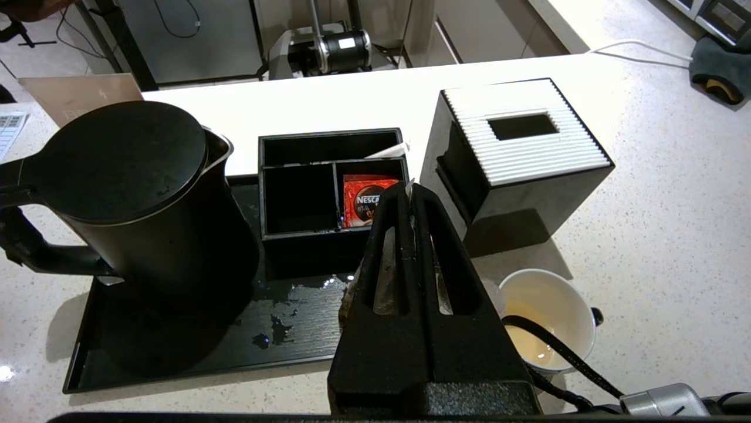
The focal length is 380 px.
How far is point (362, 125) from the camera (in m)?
0.566
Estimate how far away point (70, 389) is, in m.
0.346
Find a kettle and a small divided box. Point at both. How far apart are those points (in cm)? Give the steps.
Kettle: pixel (124, 174), depth ~ 27.1 cm
Small divided box: pixel (306, 160), depth ~ 45.5 cm
Gap across the image ~ 10.4 cm
Depth gap = 45.5 - 27.1 = 18.4 cm
Straight-line distance = sqrt(gap across the image**2 + depth gap**2) = sqrt(10.4**2 + 18.4**2) = 21.1 cm
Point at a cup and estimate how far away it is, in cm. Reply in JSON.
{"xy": [541, 298], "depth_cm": 36.6}
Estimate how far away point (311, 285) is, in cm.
42.4
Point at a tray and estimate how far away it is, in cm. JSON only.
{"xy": [274, 329], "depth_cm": 39.6}
